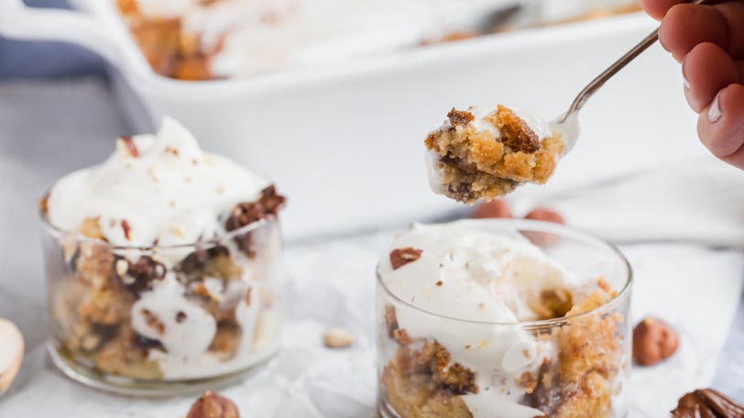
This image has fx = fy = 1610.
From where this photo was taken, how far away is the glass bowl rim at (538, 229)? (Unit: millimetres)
506

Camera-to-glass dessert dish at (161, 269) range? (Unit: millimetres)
494

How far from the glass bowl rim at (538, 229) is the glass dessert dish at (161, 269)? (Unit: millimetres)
118

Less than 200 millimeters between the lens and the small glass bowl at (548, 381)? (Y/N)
N

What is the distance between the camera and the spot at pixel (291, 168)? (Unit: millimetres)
589

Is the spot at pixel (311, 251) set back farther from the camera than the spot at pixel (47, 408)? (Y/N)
Y

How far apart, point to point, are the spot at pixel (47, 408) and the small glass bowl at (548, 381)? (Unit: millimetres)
161

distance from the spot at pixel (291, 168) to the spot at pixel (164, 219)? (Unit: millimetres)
95

